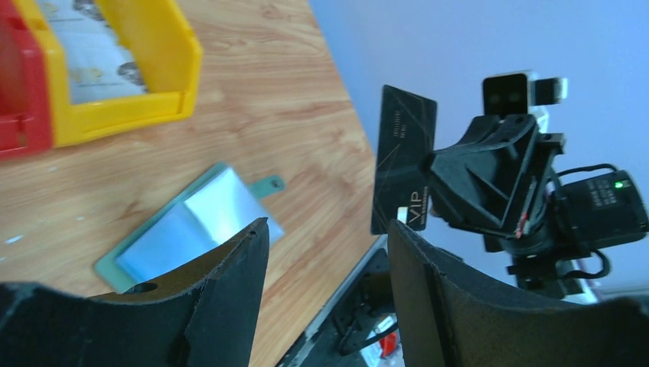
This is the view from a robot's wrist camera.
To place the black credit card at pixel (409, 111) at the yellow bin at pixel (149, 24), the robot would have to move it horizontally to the left in the image.
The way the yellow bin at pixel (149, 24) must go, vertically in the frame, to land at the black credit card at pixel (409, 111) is down.
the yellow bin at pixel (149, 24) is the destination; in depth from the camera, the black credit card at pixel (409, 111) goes farther
